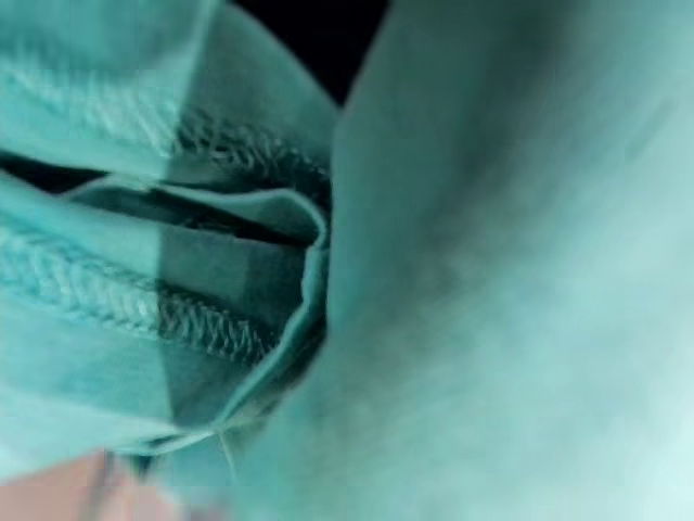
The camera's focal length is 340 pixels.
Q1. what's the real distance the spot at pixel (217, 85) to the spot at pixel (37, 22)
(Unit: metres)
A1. 0.031 m.

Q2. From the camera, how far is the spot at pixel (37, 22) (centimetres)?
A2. 5.7 cm.

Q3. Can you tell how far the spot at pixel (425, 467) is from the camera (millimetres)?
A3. 45 mm.

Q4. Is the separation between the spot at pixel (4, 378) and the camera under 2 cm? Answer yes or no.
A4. No.

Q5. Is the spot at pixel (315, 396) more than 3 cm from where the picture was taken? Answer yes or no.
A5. Yes.

